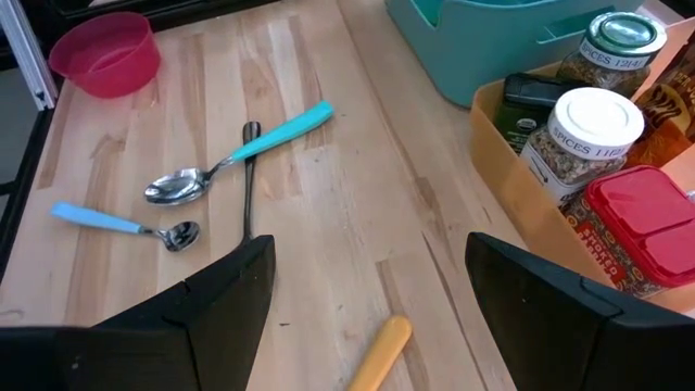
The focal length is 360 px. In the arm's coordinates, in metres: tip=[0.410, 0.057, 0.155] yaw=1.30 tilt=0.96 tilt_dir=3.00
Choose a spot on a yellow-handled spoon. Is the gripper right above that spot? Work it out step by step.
Yellow-handled spoon: at (374, 353)
Spot straight below the gripper: (402, 349)
Gap right in the image: about -0.019 m
Gap up in the image: about -0.003 m
Image right, in the arm's axes = (cos(yaw), sin(yaw)) = (cos(1.30), sin(1.30)) = (0.267, 0.964)
Image up, in the arm's axes = (-sin(yaw), cos(yaw)) = (-0.964, 0.267)
Move = gap right * image right + gap up * image up = -0.019 * (0.267, 0.964) + (-0.003) * (-0.964, 0.267) = (-0.002, -0.019) m
Target = tip + move = (0.410, 0.057) + (-0.002, -0.019) = (0.408, 0.038) m
Distance to move = sqrt((-0.002)^2 + (-0.019)^2) = 0.019 m
Lined up (within 0.02 m)? 0.019 < 0.02, so yes
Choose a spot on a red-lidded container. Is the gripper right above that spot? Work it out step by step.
Red-lidded container: at (641, 206)
Spot straight below the gripper: (402, 349)
Gap right in the image: about 0.137 m
Gap up in the image: about 0.055 m
Image right, in the arm's axes = (cos(yaw), sin(yaw)) = (cos(1.30), sin(1.30)) = (0.267, 0.964)
Image up, in the arm's axes = (-sin(yaw), cos(yaw)) = (-0.964, 0.267)
Move = gap right * image right + gap up * image up = 0.137 * (0.267, 0.964) + 0.055 * (-0.964, 0.267) = (-0.016, 0.147) m
Target = tip + move = (0.410, 0.057) + (-0.016, 0.147) = (0.394, 0.204) m
Distance to move = sqrt((-0.016)^2 + 0.147^2) = 0.148 m
Lined up (within 0.02 m)? 0.148 >= 0.02, so no
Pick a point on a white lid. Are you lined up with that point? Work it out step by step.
White lid: at (592, 114)
Spot straight below the gripper: (402, 349)
Gap right in the image: about 0.118 m
Gap up in the image: about 0.100 m
Image right, in the arm's axes = (cos(yaw), sin(yaw)) = (cos(1.30), sin(1.30)) = (0.267, 0.964)
Image up, in the arm's axes = (-sin(yaw), cos(yaw)) = (-0.964, 0.267)
Move = gap right * image right + gap up * image up = 0.118 * (0.267, 0.964) + 0.100 * (-0.964, 0.267) = (-0.065, 0.140) m
Target = tip + move = (0.410, 0.057) + (-0.065, 0.140) = (0.345, 0.197) m
Distance to move = sqrt((-0.065)^2 + 0.140^2) = 0.154 m
Lined up (within 0.02 m)? 0.154 >= 0.02, so no
